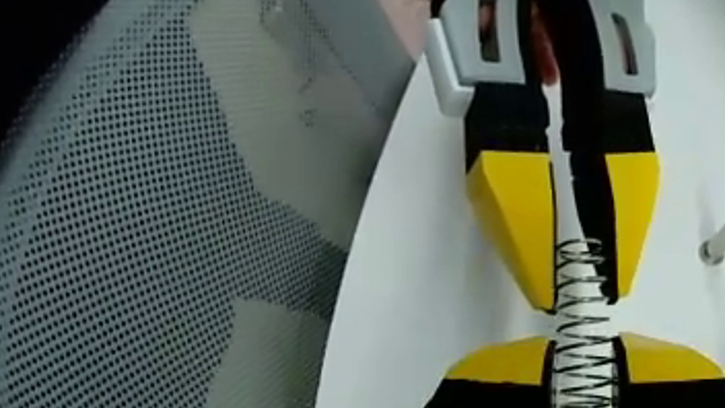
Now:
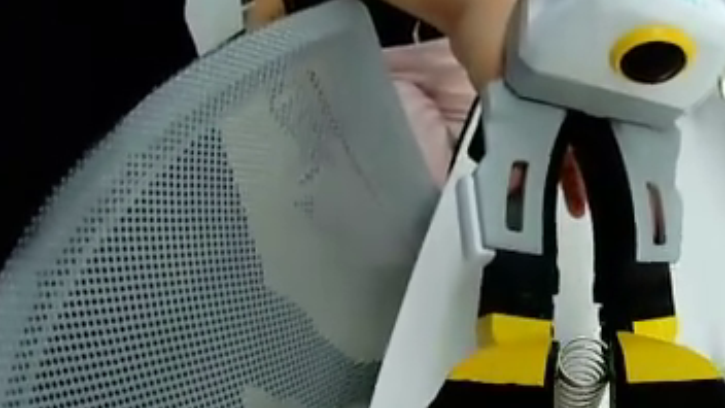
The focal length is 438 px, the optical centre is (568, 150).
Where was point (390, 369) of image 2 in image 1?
[366, 243]
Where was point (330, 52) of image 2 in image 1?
out of view
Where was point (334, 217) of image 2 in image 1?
[305, 94]
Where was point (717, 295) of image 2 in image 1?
[706, 158]
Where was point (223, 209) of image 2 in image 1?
[191, 97]
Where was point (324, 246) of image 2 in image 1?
[296, 124]
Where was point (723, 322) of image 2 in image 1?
[711, 183]
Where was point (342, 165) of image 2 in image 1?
[311, 43]
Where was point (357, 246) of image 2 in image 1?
[331, 122]
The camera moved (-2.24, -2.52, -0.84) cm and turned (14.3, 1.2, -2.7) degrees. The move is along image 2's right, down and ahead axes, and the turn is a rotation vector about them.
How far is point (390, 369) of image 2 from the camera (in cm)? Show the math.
Match in image 1: (366, 243)
Lens distortion: too large to triangulate
Depth by eye ~ 22.1 cm
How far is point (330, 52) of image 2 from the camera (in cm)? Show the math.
Match in image 1: out of view, so can't triangulate
Depth by eye ~ 24.0 cm
